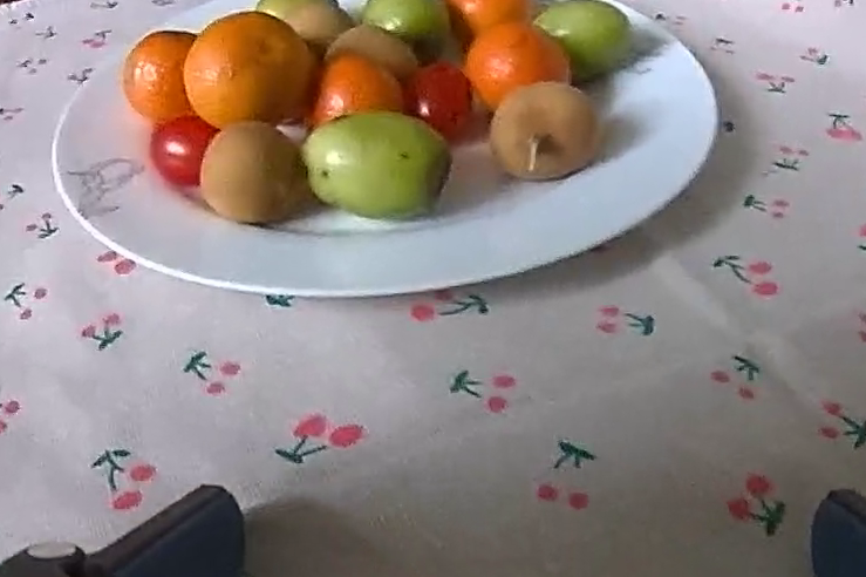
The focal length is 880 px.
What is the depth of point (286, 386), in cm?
18.3
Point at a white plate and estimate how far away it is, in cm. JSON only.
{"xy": [489, 228], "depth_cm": 21.4}
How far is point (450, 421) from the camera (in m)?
0.17
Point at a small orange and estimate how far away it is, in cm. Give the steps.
Location: (509, 58)
Opposite edges: (466, 77), (559, 43)
Span in the image = √((559 - 466)² + (77 - 43)²) = 99 px
Physical span ≈ 2.9 cm
Distance from the camera = focal length · physical span / span in the image = 880 · 2.9 / 99 = 25.8 cm
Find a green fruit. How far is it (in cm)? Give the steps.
Location: (372, 163)
Opposite edges: (305, 165), (450, 165)
Span in the image = 450 - 305 = 145 px
Physical span ≈ 3.6 cm
Distance from the camera = focal length · physical span / span in the image = 880 · 3.6 / 145 = 21.8 cm
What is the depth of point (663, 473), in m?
0.17
